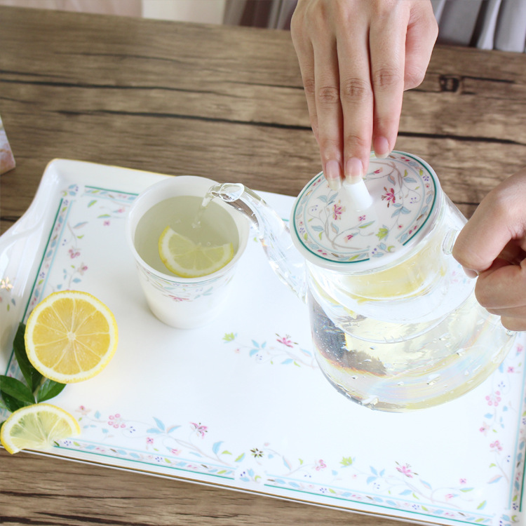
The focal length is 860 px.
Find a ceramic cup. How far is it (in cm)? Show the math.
Position in the image: (160, 279)
Opposite edges: (168, 178), (192, 327)
Apparent size = √((192 − 168)² + (327 − 178)²) = 151 px
Physical size ≈ 9.9 cm
Depth = focal length × physical size / apparent size = 860 × 9.9 / 151 = 56.4 cm
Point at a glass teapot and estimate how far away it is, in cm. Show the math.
Position in the image: (383, 284)
Opposite edges: (307, 185), (463, 391)
Apparent size = √((463 − 307)² + (391 − 185)²) = 258 px
Physical size ≈ 15.0 cm
Depth = focal length × physical size / apparent size = 860 × 15.0 / 258 = 50.0 cm
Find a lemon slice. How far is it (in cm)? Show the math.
Position in the image: (71, 336)
Opposite edges: (34, 366), (107, 307)
Apparent size = √((107 − 34)² + (366 − 307)²) = 94 px
Physical size ≈ 6.3 cm
Depth = focal length × physical size / apparent size = 860 × 6.3 / 94 = 57.6 cm
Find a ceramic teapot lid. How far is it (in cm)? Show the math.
Position in the image: (365, 224)
Opposite edges: (296, 245), (439, 185)
Apparent size = √((439 − 296)² + (245 − 185)²) = 155 px
Physical size ≈ 8.2 cm
Depth = focal length × physical size / apparent size = 860 × 8.2 / 155 = 45.5 cm
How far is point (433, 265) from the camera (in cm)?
47.9
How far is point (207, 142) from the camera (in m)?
0.714
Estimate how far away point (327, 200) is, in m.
0.469
